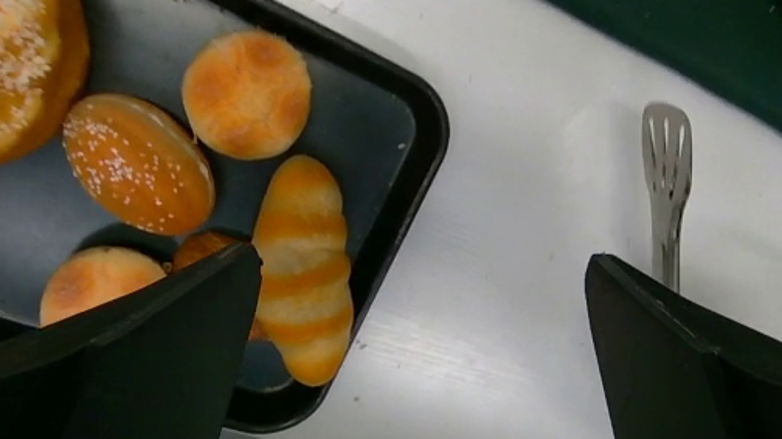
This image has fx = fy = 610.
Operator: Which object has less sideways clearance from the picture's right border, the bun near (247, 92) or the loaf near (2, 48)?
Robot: the bun
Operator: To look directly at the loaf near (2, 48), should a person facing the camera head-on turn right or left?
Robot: right
